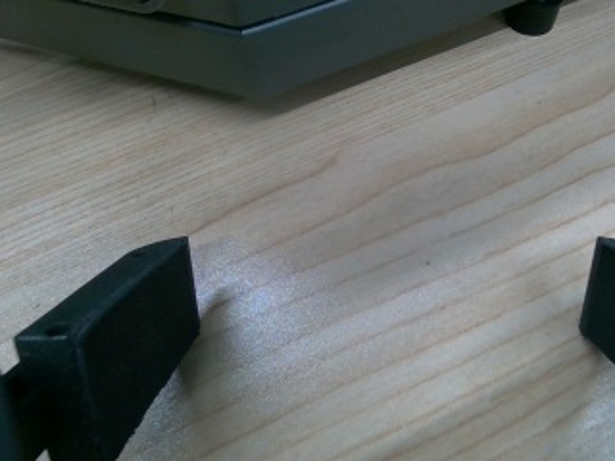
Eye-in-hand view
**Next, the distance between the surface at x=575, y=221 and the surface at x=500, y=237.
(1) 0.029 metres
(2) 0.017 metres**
(1) 0.029 metres

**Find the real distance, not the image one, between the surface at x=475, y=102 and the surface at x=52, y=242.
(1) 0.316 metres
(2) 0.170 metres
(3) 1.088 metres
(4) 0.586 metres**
(2) 0.170 metres

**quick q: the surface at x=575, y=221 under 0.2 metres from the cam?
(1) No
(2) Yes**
(2) Yes

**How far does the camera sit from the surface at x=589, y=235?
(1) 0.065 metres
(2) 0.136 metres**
(2) 0.136 metres

